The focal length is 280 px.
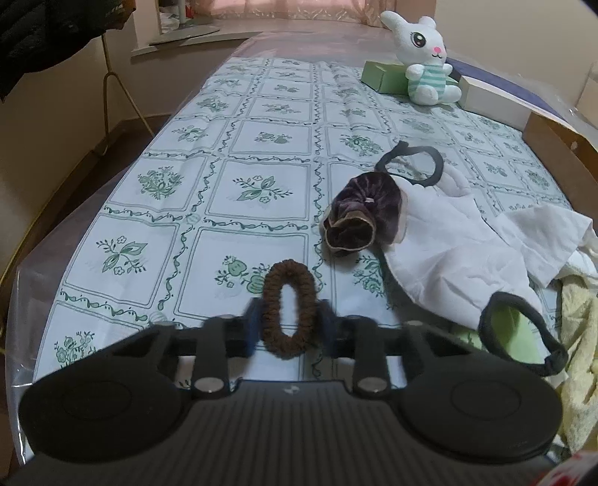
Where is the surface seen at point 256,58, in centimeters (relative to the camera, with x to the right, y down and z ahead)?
(-7.8, -39.6, 52.3)

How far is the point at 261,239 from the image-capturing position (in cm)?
20.5

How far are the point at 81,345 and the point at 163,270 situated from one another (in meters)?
0.083

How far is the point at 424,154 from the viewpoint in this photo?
29.8 cm

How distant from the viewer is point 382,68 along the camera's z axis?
0.416 metres

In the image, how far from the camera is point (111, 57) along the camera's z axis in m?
0.912

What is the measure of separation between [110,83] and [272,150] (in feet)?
4.216

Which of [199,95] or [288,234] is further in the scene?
[199,95]

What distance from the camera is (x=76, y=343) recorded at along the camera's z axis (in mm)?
135

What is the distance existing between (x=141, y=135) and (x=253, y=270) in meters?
1.504

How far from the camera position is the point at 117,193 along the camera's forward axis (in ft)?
0.736

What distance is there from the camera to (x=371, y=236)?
167 millimetres

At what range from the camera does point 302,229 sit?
0.212 m

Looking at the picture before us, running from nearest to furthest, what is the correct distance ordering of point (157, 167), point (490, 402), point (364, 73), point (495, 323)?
1. point (490, 402)
2. point (495, 323)
3. point (157, 167)
4. point (364, 73)

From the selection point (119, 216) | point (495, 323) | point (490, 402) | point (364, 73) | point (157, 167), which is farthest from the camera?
point (364, 73)

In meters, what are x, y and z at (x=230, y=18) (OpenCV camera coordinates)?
(-0.434, -1.527, 1.473)

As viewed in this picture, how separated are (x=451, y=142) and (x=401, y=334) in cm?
34.3

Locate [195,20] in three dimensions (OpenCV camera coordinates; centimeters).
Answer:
(-67.9, -153.0, 143.2)

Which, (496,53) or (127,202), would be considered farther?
(496,53)

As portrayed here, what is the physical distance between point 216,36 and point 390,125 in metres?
1.141

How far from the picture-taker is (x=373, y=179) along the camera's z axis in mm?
192

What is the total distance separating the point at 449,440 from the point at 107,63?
4.728ft

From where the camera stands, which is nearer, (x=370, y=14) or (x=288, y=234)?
(x=288, y=234)
